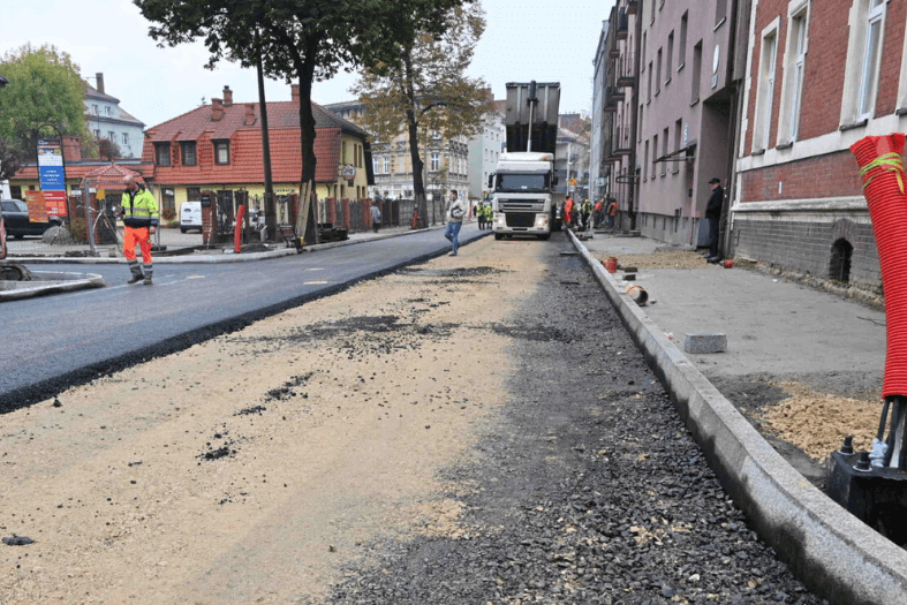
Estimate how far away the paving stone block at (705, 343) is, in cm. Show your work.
Endpoints: (683, 344), (726, 343)
Physical size ≈ 34.4 cm
Size in the image = √((726 − 683)² + (344 − 343)²) = 43 px
Focal length ≈ 680 px
Distance from the camera = focal length × physical size / size in the image = 680 × 34.4 / 43 = 544.0 cm
